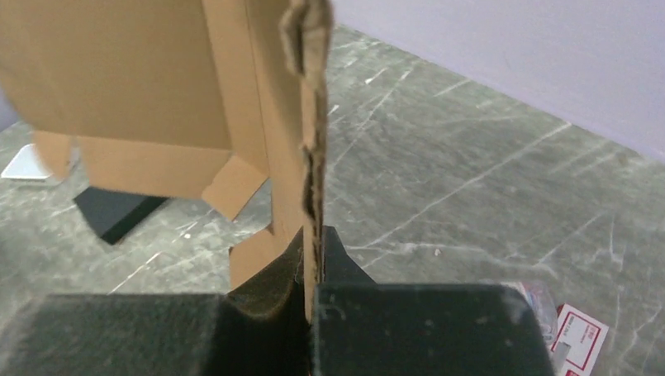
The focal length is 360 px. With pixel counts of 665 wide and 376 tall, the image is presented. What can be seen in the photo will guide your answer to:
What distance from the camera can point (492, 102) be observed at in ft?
1.650

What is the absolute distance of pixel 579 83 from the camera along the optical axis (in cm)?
42.5

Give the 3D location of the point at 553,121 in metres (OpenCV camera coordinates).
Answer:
(0.290, -0.087, 0.466)

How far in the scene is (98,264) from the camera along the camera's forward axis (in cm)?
47.3

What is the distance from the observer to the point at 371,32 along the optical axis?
2.100 feet

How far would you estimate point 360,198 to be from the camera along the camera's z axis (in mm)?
455

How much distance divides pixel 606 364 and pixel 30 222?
744 mm

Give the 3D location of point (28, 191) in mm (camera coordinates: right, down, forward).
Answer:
(-497, 5, 581)

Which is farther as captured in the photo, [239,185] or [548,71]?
[548,71]

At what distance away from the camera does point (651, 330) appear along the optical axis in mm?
319

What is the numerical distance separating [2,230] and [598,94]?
843 millimetres

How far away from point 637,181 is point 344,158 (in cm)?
34.3

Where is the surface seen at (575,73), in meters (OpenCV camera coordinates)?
(0.289, -0.137, 0.422)

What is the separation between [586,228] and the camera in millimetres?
381

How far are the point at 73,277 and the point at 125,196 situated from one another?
0.399 feet

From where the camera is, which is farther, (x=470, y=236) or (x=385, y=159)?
(x=385, y=159)

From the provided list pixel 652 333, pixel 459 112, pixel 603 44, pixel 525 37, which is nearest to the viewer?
pixel 652 333

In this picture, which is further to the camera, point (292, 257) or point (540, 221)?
point (540, 221)

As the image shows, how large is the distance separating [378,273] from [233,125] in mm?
219

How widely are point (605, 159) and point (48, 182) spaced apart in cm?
80.4

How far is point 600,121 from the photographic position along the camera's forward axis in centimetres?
43.5

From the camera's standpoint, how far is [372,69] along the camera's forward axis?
59.1 centimetres

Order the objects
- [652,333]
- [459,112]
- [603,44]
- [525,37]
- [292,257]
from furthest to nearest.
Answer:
[459,112] > [525,37] > [603,44] > [652,333] > [292,257]
